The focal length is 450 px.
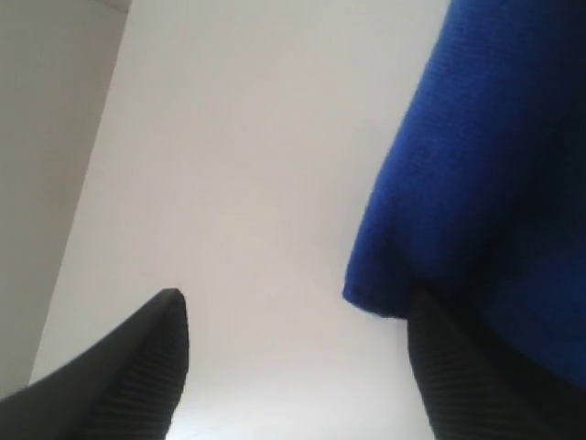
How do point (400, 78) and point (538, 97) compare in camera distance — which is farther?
point (400, 78)

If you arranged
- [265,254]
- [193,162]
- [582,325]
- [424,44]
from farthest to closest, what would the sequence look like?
[193,162]
[265,254]
[424,44]
[582,325]

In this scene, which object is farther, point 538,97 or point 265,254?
point 265,254

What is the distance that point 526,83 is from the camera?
0.10 meters

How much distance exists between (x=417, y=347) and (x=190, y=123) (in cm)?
20.3

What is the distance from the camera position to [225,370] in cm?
21.3

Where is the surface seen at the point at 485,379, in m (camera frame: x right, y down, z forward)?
(0.033, 0.030, 0.077)

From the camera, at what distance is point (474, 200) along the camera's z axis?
0.361ft

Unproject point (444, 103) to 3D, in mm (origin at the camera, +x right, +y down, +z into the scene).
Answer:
(37, -24, 111)

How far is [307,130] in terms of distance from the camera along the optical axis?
0.636 ft

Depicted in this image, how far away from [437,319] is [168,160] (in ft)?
0.73

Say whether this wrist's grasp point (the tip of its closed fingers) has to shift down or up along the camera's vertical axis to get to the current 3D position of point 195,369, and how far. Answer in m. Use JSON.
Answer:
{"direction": "down", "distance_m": 0.055}

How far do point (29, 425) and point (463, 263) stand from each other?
97 millimetres

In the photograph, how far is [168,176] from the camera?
0.28 m

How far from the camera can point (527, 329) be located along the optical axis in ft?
0.35

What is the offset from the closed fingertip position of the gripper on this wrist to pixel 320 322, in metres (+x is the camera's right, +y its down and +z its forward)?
(0.010, 0.015, 0.054)

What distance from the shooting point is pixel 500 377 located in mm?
76

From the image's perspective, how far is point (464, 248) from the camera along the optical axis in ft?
0.37

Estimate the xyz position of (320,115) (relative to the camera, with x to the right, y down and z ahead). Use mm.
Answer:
(12, -35, 189)

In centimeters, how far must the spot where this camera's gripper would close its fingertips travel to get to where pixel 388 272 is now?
2.8

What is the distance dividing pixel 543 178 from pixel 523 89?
2.2 cm

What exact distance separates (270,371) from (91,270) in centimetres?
22.3

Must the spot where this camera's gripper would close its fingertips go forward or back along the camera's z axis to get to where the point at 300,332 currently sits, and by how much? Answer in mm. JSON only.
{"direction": "forward", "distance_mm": 61}

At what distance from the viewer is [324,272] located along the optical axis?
17.5cm

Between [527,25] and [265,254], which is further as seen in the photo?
[265,254]

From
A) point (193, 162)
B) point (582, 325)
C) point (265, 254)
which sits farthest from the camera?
point (193, 162)

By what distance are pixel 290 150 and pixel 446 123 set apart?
9.8cm
